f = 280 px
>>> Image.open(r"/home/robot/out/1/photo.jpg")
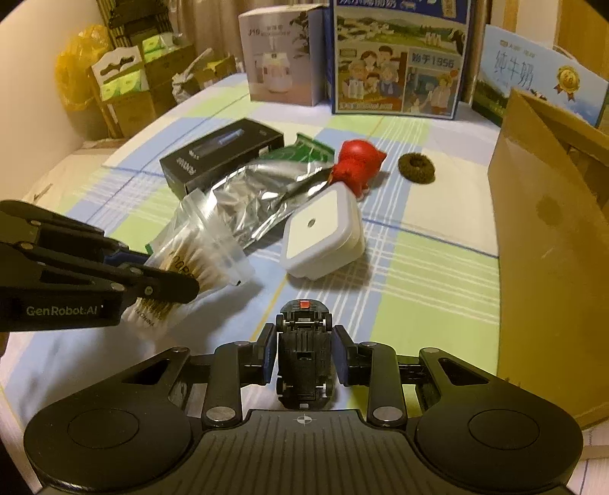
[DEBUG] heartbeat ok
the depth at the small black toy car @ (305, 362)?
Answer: The distance from the camera to the small black toy car @ (305, 362) is 13.0 centimeters.
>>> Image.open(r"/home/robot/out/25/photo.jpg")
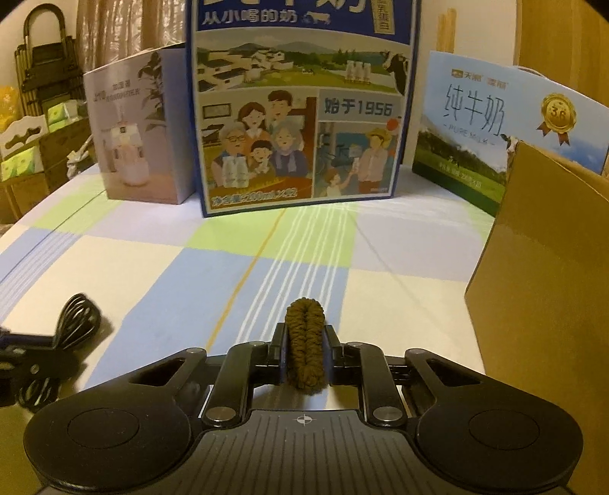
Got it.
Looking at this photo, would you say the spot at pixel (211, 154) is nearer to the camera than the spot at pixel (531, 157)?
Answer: Nope
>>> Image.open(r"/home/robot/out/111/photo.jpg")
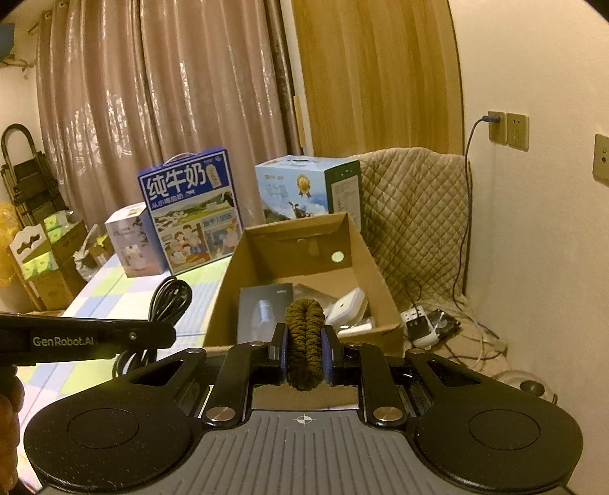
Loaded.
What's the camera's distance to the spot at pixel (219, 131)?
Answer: The spot at pixel (219, 131) lies at roughly 149.2 centimeters from the camera.
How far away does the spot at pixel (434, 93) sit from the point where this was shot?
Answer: The depth at the spot at pixel (434, 93) is 68.7 centimeters.
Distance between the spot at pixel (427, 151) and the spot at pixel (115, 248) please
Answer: The 3D distance between the spot at pixel (427, 151) and the spot at pixel (115, 248) comes to 93.5 centimeters.
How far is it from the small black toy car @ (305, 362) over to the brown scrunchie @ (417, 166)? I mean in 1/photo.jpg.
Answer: The small black toy car @ (305, 362) and the brown scrunchie @ (417, 166) sit about 27.0 centimeters from each other.
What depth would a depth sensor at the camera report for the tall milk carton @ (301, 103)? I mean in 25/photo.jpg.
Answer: From the look of it, the tall milk carton @ (301, 103) is 23.0 centimeters from the camera.
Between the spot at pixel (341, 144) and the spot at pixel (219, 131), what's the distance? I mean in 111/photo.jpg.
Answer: Measured in 3D, the distance from the spot at pixel (341, 144) to the spot at pixel (219, 131) is 103.5 centimeters.
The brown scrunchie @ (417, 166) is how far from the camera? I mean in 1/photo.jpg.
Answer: The depth at the brown scrunchie @ (417, 166) is 30.2 centimeters.
